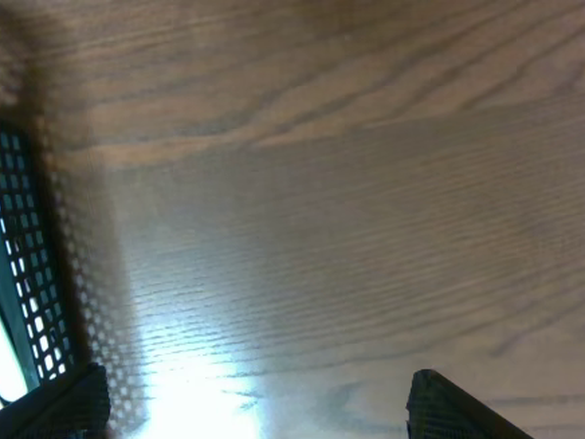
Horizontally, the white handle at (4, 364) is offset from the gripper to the left.
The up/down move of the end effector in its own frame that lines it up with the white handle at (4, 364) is 0.134 m down.
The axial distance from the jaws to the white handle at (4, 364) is 0.166 m.
